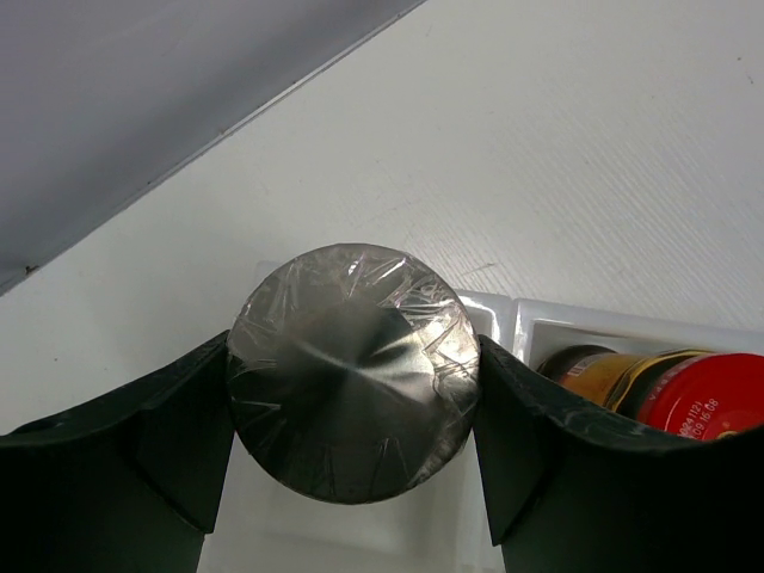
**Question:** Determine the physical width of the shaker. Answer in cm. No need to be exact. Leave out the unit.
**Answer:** 6

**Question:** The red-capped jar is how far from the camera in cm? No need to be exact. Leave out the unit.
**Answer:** 15

